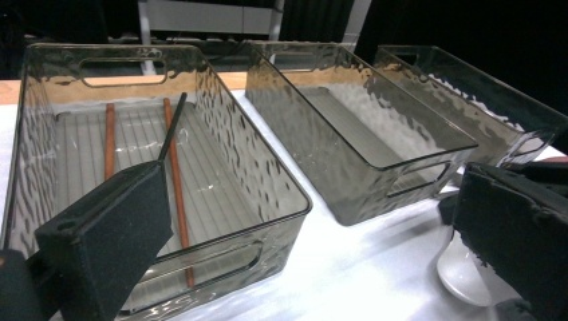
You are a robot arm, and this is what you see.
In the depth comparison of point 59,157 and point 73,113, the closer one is point 59,157.
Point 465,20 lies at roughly 1.164m from the camera.
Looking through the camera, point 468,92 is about 0.519m away.
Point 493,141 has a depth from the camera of 0.361m.
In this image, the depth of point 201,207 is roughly 0.257m.
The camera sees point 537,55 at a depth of 0.975m.
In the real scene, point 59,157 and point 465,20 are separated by 1.420m, point to point.
